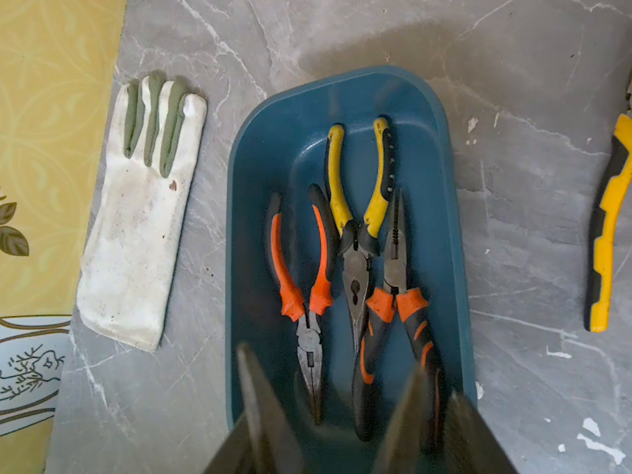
Report the distance the dark teal storage box seen at [239, 195] lies ahead of the fingertips along the gripper's heading. Use millimetres. Roughly is fine. Leave out the unit. Answer: 201
is the dark teal storage box seen at [239, 195] on the gripper's right side
Write 1 for yes and 0 for no. Answer: 0
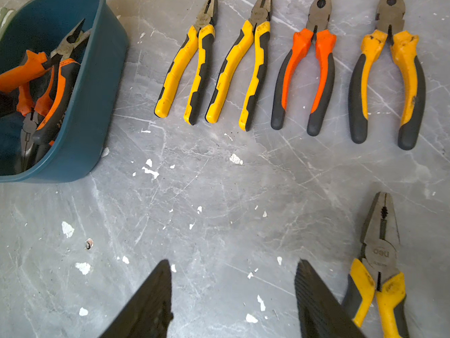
Report the distance the storage box seen at [93, 78] lies ahead of the fingertips along the gripper's heading. Use millimetres. Roughly is fine. Leave out the unit. Answer: 200
is the storage box seen at [93, 78] on the gripper's right side
Write 1 for yes and 0 for no. Answer: 0
